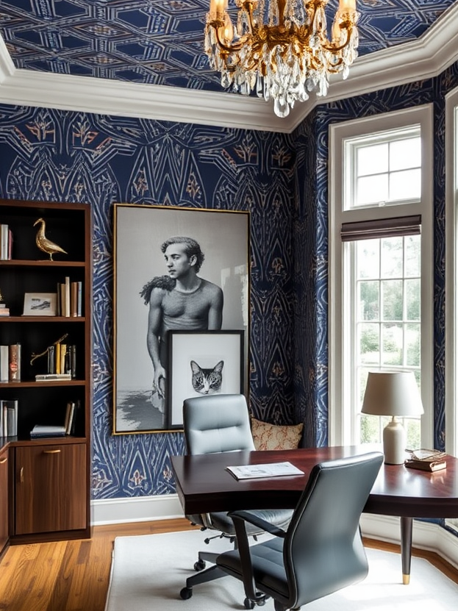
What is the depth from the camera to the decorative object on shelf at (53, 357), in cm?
434.4
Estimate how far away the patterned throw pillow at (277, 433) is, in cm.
471.1
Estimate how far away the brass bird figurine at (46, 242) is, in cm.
429.3
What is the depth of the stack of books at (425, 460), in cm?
307.8
